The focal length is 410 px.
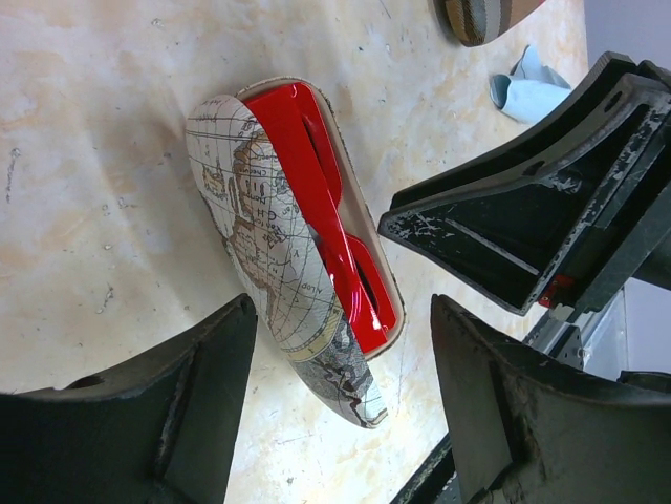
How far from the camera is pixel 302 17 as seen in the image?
0.22 metres

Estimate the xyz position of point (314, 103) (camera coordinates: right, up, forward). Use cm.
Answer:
(-1.2, 6.9, 18.8)

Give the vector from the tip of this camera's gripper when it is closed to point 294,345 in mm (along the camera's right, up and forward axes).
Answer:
(-19, -17, 11)

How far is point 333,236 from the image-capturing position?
0.20 m

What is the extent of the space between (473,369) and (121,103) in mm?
165

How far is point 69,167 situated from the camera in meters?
0.15

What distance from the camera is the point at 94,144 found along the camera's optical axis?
16.0cm

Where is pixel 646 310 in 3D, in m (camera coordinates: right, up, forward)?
(0.491, -0.092, 0.650)

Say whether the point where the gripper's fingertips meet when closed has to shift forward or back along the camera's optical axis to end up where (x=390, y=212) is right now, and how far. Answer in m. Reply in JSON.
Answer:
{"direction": "forward", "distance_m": 0.051}

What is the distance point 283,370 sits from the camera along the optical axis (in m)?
0.23

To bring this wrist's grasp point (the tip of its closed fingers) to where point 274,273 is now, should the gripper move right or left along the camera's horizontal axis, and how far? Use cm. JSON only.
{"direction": "left", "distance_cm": 2.5}

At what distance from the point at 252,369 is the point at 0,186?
13.3 cm

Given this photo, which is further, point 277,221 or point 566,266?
point 566,266

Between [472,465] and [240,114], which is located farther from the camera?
[240,114]

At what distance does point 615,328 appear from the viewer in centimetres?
64.9

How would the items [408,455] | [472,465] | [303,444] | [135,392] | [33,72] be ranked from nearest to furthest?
1. [135,392]
2. [472,465]
3. [33,72]
4. [303,444]
5. [408,455]

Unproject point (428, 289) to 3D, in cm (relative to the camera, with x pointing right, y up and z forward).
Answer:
(6.7, -2.8, 31.3)

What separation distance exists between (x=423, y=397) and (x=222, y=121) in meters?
0.26

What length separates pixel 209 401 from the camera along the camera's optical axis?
99mm

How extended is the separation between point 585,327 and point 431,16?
0.46 metres

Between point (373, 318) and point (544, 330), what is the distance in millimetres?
342

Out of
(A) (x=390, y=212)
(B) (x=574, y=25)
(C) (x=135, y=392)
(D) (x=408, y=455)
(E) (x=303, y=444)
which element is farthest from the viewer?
(B) (x=574, y=25)

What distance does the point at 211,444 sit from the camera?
0.10 m

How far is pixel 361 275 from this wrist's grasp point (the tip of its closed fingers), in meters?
0.06

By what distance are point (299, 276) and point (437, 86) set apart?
22.5 centimetres

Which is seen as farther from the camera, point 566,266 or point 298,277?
point 566,266

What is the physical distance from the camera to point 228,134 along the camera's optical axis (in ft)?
0.47
